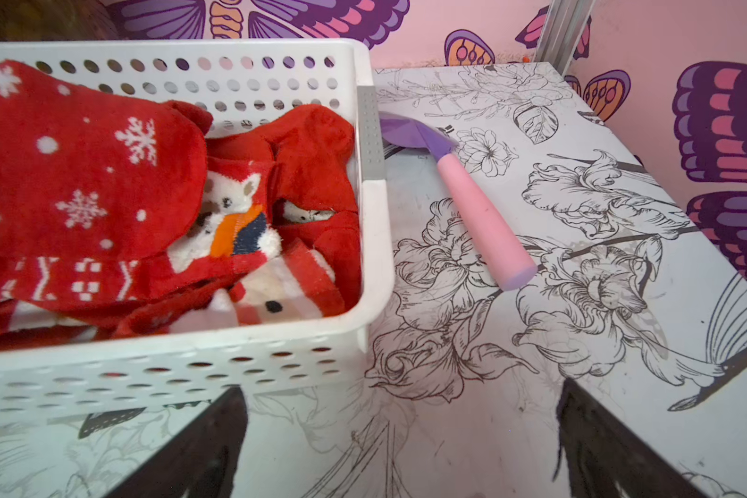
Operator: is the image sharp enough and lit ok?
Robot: Yes, it's evenly lit and mostly sharp, with the gripper fingers at the bottom a bit blurry.
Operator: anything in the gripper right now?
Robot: No, it's empty
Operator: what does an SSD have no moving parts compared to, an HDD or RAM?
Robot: An HDD
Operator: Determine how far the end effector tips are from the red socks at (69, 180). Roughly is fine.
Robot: About 17 cm from the red socks at (69, 180).
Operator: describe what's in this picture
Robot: A white plastic basket of red Christmas-patterned fabric items sits on a floral-print surface beside a tool with a pink handle and purple head, with butterfly-patterned walls behind and two dark gripper fingers at the bottom.
